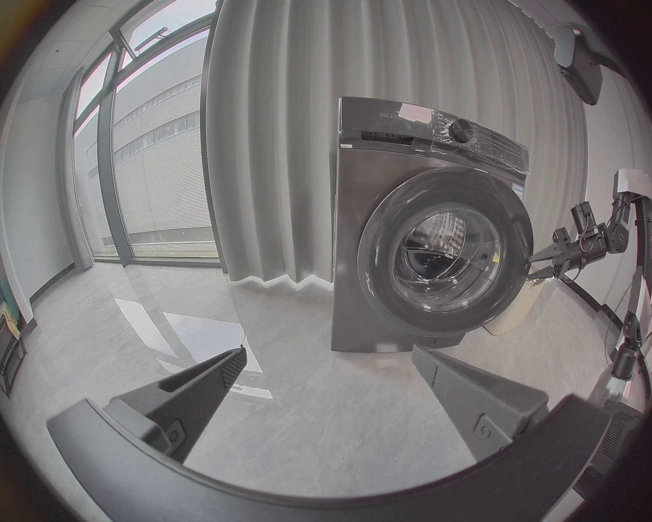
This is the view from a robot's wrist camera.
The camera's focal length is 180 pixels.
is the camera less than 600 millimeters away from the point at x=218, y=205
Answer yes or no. no
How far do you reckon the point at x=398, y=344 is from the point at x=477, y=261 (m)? Just about 0.421 meters.
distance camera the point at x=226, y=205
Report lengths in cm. Its depth is about 90.1 centimeters.
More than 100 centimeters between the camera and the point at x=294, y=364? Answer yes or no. no
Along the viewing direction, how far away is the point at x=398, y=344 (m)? Close to 0.625 meters.
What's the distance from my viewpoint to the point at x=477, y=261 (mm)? Around 452 millimeters.
